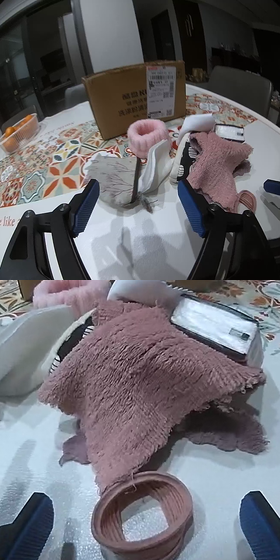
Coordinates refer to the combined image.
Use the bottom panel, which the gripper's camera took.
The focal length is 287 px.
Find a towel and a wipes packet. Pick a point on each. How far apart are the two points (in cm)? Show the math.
Towel: pixel (142, 380), depth ≈ 14.2 cm
Wipes packet: pixel (216, 327), depth ≈ 15.1 cm
Offset in the image plane ≈ 5.2 cm
Depth offset = 15.1 - 14.2 = 0.9 cm
Straight-line distance = √(offset in the image plane² + depth offset²) = √(5.2² + 0.9²) = 5.3 cm
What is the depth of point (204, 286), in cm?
30.7
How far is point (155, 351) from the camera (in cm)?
13.9
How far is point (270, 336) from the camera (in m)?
0.254
